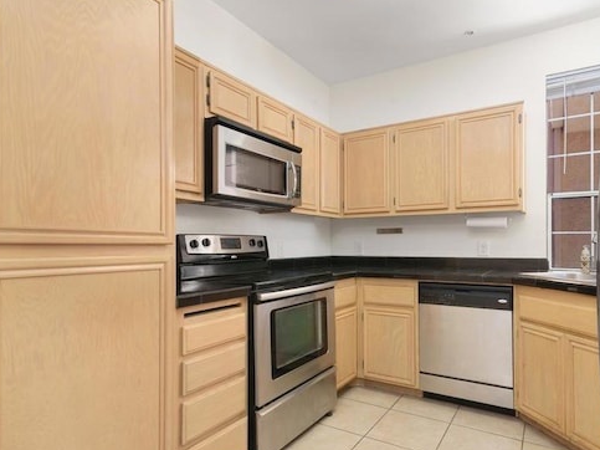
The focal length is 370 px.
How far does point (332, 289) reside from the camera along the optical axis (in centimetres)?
255

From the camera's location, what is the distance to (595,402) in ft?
5.64

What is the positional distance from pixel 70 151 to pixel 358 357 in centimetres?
238

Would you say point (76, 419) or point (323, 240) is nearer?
point (76, 419)

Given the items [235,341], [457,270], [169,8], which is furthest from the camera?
[457,270]

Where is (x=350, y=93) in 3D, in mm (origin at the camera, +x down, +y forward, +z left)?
(-1312, 3673, -526)

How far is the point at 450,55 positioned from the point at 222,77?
2.06m

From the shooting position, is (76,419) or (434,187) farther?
(434,187)

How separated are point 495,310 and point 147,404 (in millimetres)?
2105

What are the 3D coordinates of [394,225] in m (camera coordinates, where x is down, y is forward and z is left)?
(0.01, 3.38, -0.90)

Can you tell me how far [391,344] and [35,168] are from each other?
2.42 m

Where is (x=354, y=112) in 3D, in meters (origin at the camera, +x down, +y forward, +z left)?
(-1.12, 3.64, -0.56)

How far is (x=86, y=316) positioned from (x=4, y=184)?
46 cm

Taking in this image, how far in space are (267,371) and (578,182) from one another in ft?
8.65

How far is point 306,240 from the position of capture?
3423 mm

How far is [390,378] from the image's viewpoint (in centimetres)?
272

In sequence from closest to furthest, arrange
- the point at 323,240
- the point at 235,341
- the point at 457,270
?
the point at 235,341 < the point at 457,270 < the point at 323,240

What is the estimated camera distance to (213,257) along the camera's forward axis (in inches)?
91.0

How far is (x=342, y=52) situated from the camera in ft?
10.3

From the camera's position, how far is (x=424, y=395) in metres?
2.64

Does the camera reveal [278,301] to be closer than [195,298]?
No

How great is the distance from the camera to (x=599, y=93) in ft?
8.44

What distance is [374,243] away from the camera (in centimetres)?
350
